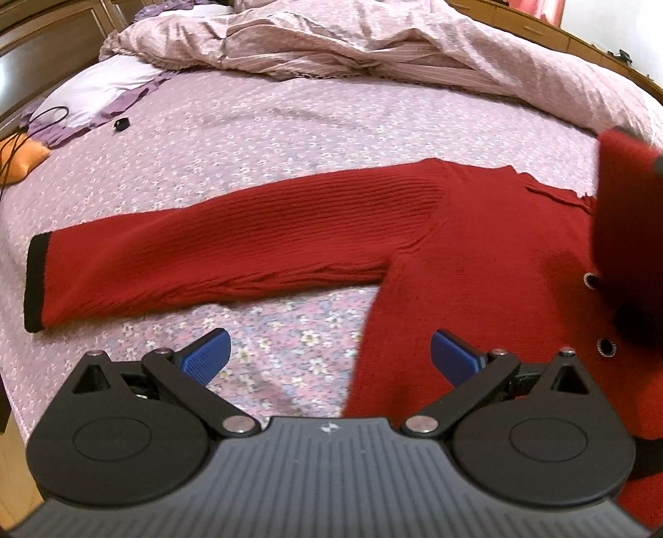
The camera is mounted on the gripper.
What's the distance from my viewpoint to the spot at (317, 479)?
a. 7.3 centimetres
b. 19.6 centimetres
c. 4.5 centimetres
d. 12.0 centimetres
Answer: c. 4.5 centimetres
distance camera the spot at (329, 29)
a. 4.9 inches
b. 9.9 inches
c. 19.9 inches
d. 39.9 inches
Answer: c. 19.9 inches
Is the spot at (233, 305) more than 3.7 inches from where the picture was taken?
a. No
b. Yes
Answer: b. Yes
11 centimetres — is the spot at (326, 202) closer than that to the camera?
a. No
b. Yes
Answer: a. No
